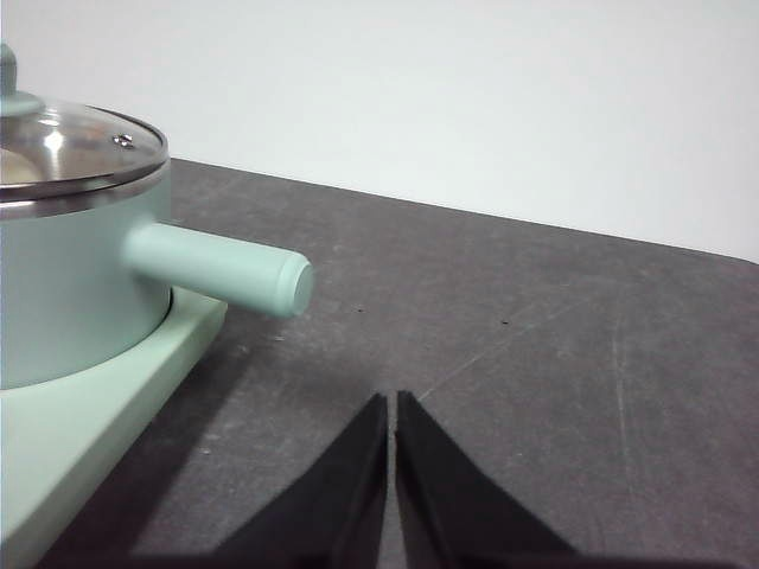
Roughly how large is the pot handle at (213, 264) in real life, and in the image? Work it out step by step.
Actual span ≈ 8.7 cm
Endpoints: (125, 241), (310, 290)
Span in the image = √((310 - 125)² + (290 - 241)²) = 191 px
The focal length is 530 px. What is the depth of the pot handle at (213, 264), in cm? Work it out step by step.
Distance = focal length · actual span / span in the image = 530 · 8.7 / 191 = 24.1 cm
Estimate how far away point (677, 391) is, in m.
0.410
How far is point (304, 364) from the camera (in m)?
0.372
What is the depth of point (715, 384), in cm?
42.6
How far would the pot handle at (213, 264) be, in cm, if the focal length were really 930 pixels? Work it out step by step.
Distance = focal length · actual span / span in the image = 930 · 8.7 / 191 = 42.4 cm
